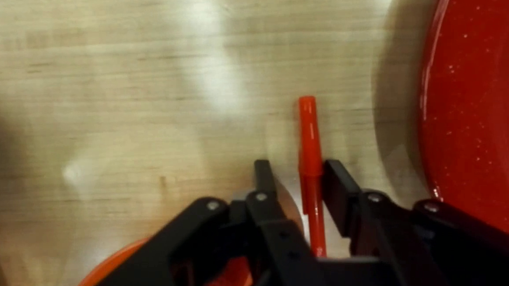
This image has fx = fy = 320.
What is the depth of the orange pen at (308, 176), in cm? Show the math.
True size ≈ 1.1 cm
Edge pixels: (299, 177), (321, 176)
Apparent size = √((321 − 299)² + (177 − 176)²) = 22 px
Distance from the camera = focal length × true size / apparent size = 320 × 1.1 / 22 = 16.0 cm
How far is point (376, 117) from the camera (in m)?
0.15
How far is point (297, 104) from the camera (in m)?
0.16
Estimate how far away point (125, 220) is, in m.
0.18
